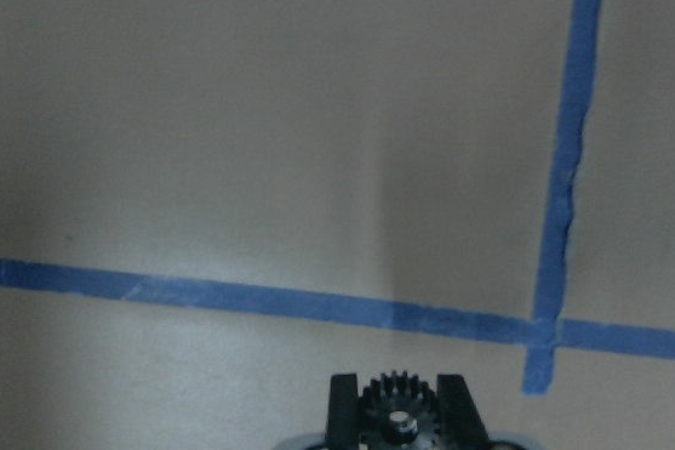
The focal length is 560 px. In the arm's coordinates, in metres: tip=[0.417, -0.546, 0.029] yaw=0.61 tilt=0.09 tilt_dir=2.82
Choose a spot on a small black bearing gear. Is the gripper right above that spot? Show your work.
Small black bearing gear: pixel (399, 416)
Going straight down, the gripper lands at: (396, 410)
Offset right in the image: about 0.000 m
Offset up in the image: about 0.006 m
Image right, in the arm's axes = (cos(yaw), sin(yaw)) = (cos(0.61), sin(0.61)) = (0.820, 0.573)
Image up, in the arm's axes = (-sin(yaw), cos(yaw)) = (-0.573, 0.820)
Move = offset right * image right + offset up * image up = 0.000 * (0.820, 0.573) + 0.006 * (-0.573, 0.820) = (-0.003, 0.005) m
Goal = tip + move = (0.417, -0.546) + (-0.003, 0.005) = (0.414, -0.541) m
Distance to move = sqrt((-0.003)^2 + 0.005^2) = 0.006 m
Lined up (within 0.02 m)? 0.006 < 0.02, so yes
